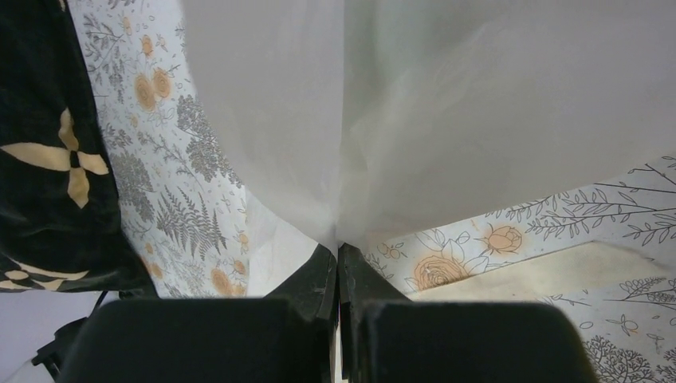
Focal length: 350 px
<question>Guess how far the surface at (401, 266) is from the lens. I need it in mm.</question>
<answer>258mm</answer>
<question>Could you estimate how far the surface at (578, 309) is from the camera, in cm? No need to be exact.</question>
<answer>20cm</answer>
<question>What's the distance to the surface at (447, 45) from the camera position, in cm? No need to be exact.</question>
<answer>18cm</answer>
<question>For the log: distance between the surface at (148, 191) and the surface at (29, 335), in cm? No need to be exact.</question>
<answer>56cm</answer>
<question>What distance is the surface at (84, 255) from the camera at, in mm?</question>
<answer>502mm</answer>
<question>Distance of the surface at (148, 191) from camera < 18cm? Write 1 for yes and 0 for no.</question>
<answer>0</answer>
